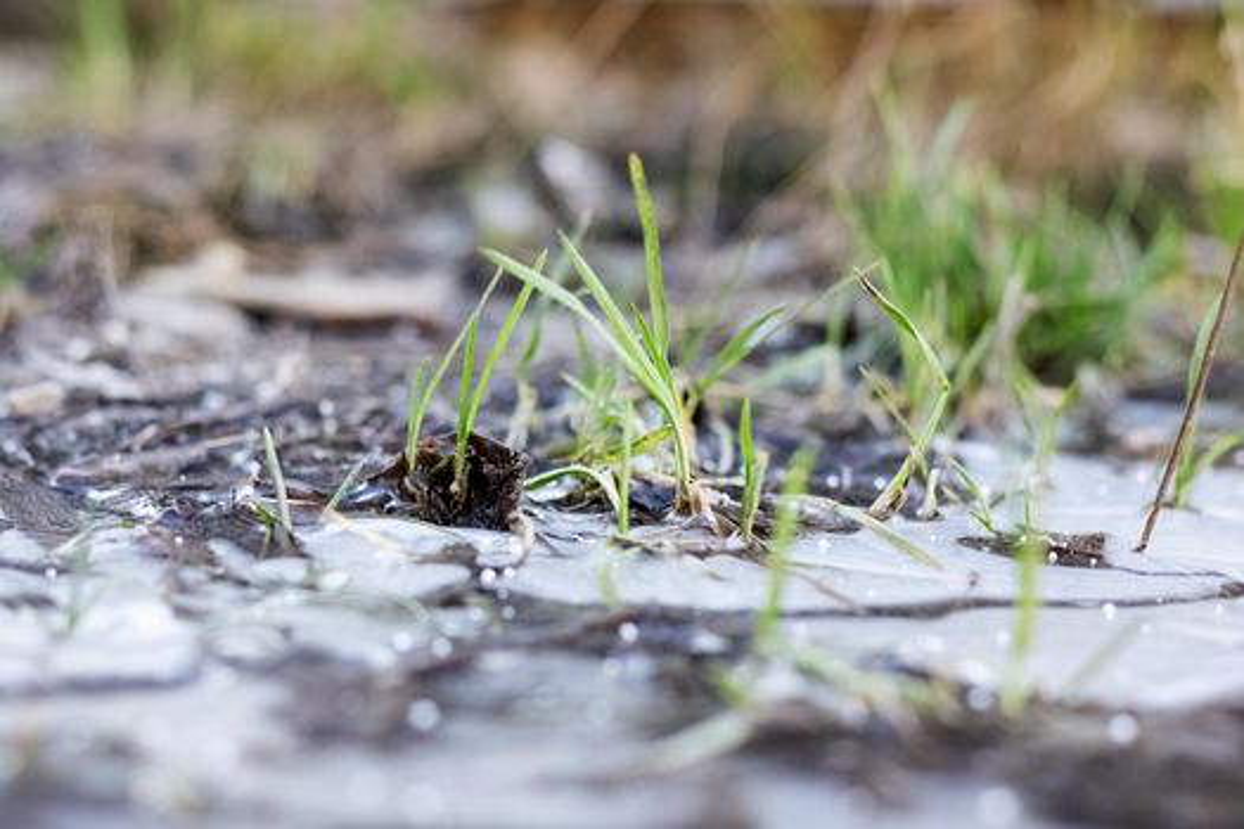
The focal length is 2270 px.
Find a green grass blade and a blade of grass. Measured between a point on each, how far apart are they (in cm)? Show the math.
Green grass blade: at (652, 256), depth ≈ 51.2 cm
Blade of grass: at (934, 415), depth ≈ 51.3 cm
Gap across the image ≈ 7.3 cm
Depth gap = 51.3 − 51.2 = 0.1 cm
Total distance = √(gap across the image² + depth gap²) = √(7.3² + 0.1²) = 7.3 cm
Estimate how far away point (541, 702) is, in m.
0.418
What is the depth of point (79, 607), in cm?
44.4
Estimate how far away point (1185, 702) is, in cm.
42.8
